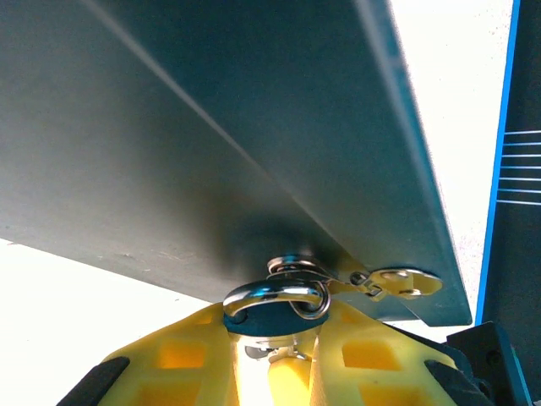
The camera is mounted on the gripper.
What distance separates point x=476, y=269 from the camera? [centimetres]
I'd estimate 48.0 centimeters.

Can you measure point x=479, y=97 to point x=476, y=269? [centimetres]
About 24.4 centimeters, straight-line.

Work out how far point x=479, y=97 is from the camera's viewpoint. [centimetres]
Estimated at 42.7 centimeters.

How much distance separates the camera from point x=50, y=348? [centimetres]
Somewhere near 13.6 centimeters.

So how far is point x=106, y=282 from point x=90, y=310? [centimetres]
Around 1.4 centimeters.

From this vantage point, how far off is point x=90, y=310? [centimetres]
Approximately 14.5 centimeters.

